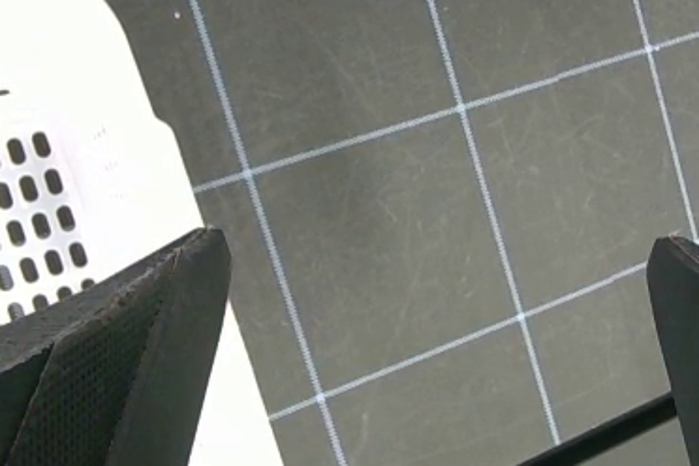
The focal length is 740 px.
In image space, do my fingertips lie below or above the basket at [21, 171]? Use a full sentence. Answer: The fingertips appear below the basket at [21, 171] in the photo.
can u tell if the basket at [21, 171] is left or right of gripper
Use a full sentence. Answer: Relative to the end effector, the basket at [21, 171] falls on the left.
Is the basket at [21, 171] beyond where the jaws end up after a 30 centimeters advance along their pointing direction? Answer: no
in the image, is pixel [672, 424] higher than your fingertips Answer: No.
